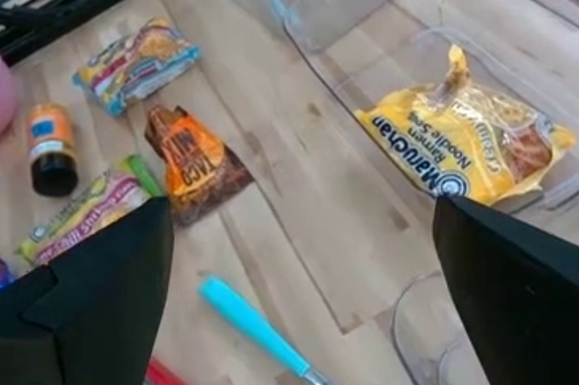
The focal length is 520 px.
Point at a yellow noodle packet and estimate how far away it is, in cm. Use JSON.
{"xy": [476, 146], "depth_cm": 36.8}
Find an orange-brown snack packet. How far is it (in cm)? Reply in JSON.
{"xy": [208, 176], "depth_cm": 48.8}
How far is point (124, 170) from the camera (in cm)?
49.5
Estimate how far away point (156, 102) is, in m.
0.586
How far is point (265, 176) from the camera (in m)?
0.475
